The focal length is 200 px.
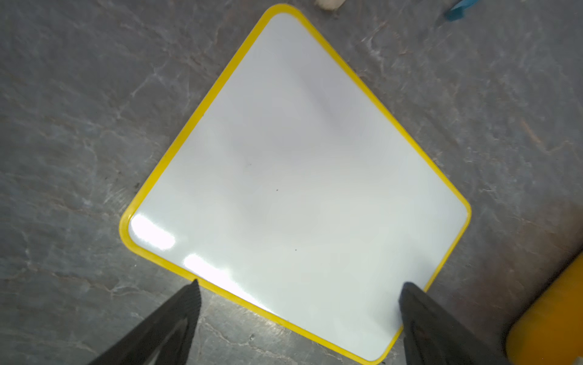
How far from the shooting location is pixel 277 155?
0.175 meters

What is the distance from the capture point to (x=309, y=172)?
0.185 metres

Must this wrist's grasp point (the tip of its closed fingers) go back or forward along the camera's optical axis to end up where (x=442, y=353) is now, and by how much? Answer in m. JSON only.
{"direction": "back", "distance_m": 0.025}

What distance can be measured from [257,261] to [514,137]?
0.334m

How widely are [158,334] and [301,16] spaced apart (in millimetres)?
201

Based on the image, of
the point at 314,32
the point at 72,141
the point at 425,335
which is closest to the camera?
the point at 425,335

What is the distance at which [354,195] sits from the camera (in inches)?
7.94

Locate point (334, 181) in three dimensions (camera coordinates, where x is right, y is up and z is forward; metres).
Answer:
(0.038, -0.001, 0.193)

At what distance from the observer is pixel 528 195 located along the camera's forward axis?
0.278 meters

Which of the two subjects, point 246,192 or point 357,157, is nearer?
point 246,192

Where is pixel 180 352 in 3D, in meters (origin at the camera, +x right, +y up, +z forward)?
(-0.045, -0.064, 0.081)

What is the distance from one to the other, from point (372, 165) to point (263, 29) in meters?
0.145

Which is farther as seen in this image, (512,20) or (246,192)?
(512,20)

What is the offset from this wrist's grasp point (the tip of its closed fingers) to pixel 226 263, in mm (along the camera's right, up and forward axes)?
(-58, -16, 80)

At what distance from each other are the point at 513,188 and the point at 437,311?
0.304 m

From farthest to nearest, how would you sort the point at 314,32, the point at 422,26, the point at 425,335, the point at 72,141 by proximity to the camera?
1. the point at 422,26
2. the point at 314,32
3. the point at 72,141
4. the point at 425,335

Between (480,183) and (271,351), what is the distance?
29.7 cm

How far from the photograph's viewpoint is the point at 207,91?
0.153 metres

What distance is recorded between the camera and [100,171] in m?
0.142

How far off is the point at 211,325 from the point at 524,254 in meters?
0.423

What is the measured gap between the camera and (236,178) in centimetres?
16.8

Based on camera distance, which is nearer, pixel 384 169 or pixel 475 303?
pixel 384 169

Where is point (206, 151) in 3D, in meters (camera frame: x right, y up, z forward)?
(-0.068, 0.021, 0.158)

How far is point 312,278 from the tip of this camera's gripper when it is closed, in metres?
0.116

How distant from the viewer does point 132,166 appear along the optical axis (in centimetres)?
14.7

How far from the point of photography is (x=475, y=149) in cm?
23.8

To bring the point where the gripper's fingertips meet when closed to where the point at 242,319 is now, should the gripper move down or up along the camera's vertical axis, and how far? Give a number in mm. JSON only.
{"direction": "down", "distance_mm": 69}
